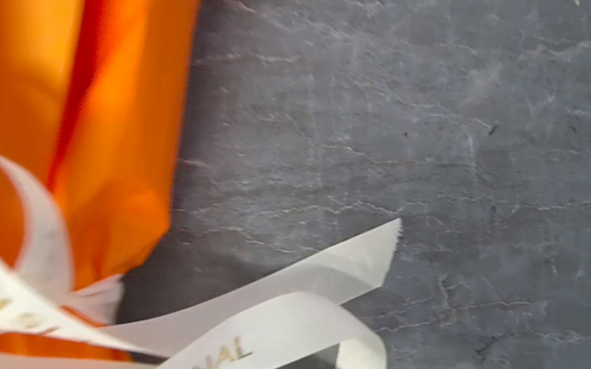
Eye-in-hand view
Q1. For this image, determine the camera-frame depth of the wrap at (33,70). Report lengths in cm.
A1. 14.2

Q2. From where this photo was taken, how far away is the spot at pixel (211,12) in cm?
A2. 21.9

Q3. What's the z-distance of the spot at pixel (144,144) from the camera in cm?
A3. 15.4

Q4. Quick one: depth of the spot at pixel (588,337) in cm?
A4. 17.8

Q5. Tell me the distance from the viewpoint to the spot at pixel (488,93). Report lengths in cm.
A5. 20.2

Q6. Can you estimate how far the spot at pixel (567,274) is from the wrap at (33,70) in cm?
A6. 23.3

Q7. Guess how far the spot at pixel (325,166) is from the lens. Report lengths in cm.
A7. 20.0

